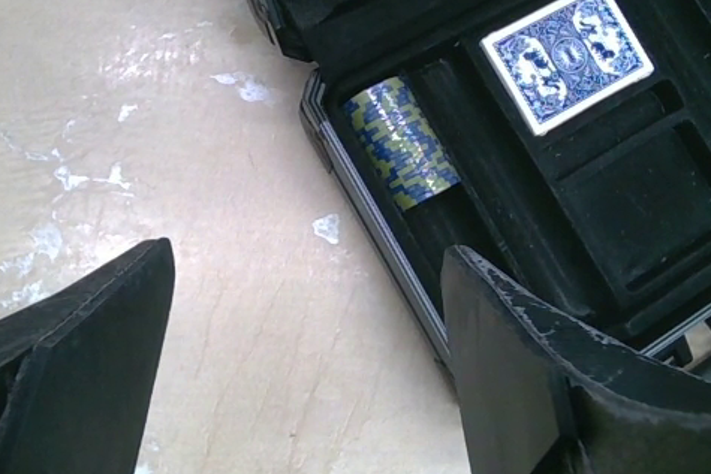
Prompt: For a two-finger grasp, how wide is the teal chip roll at (389, 123)? Report lengths in metres. Leave out the unit.
Response: 0.037

Prompt: Sanity check: how long is the teal chip roll at (389, 123) really? Report lengths in metres. Leave out the unit.
Response: 0.066

Prompt: What's the camera's distance to the teal chip roll at (389, 123)? Report lengths in metres. Leave out the unit.
Response: 0.341

Prompt: how far the blue patterned card deck at (566, 53) from the teal chip roll at (389, 123)
Report lengths in metres. Leave out the unit.
Response: 0.124

Prompt: please estimate depth for the blue patterned card deck at (566, 53)
Report lengths in metres. Leave out the unit.
Response: 0.383

